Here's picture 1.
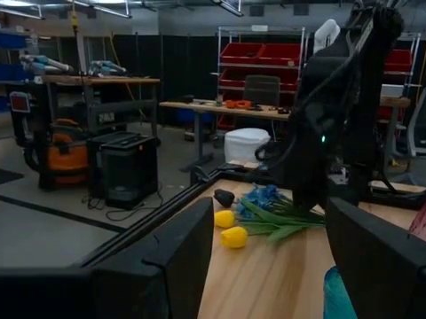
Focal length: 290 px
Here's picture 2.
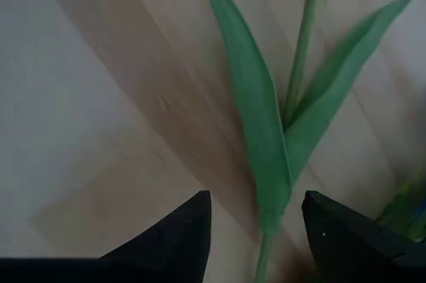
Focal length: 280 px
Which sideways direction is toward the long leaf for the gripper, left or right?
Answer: right
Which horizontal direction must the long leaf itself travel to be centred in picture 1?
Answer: left
